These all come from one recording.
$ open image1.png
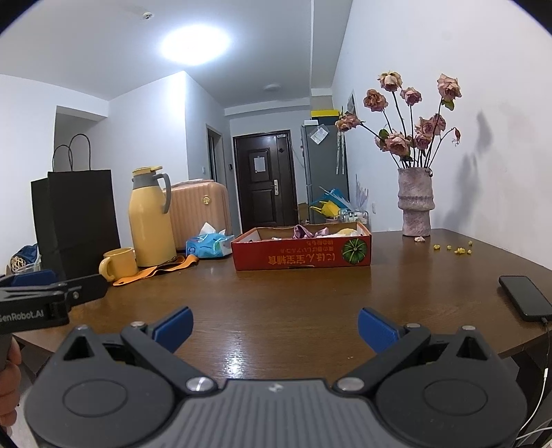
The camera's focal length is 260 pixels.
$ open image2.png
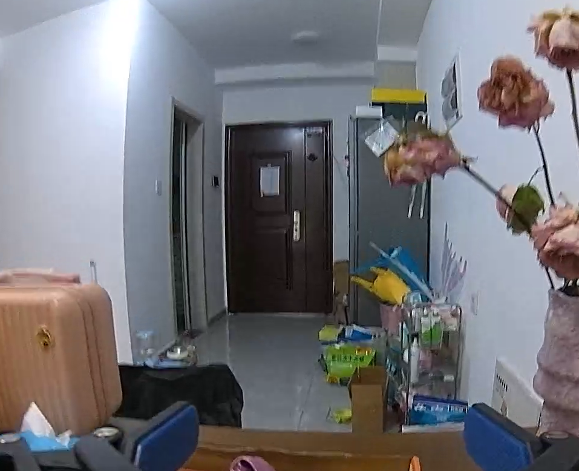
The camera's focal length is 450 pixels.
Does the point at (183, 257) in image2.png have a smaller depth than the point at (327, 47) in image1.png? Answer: No.
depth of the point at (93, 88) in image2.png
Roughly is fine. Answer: 2748 millimetres.
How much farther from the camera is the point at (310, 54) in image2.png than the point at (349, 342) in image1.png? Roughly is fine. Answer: 3907 millimetres.
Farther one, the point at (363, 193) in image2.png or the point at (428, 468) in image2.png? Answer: The point at (363, 193) in image2.png.
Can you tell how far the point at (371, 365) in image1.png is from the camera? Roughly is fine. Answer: 64 millimetres.
